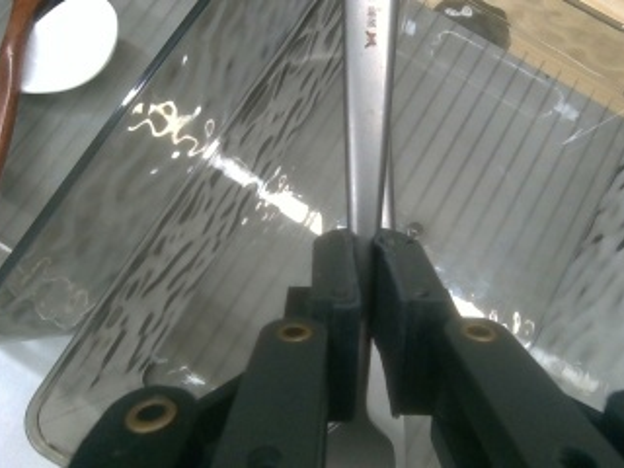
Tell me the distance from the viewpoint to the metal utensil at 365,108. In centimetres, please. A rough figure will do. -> ~8 centimetres.
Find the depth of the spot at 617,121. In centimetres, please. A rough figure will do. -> ~22 centimetres.
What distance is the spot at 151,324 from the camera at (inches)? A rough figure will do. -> ~7 inches.
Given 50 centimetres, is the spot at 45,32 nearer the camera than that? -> Yep.
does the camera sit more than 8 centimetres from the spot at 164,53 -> Yep.
